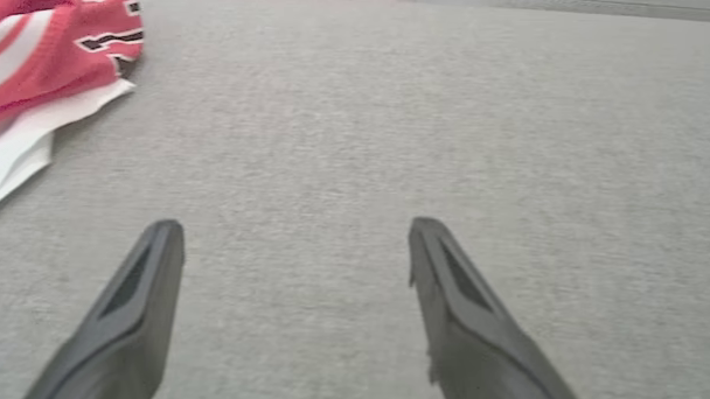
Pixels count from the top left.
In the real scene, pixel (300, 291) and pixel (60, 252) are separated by 8.4 centimetres, point to point.
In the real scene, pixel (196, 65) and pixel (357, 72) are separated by 8.6 centimetres, point to point.
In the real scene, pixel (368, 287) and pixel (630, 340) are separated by 7.7 centimetres, point to point.
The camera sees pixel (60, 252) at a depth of 18.7 centimetres.
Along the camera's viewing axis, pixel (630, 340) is 17.6 centimetres out.
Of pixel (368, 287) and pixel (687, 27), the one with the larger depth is pixel (687, 27).
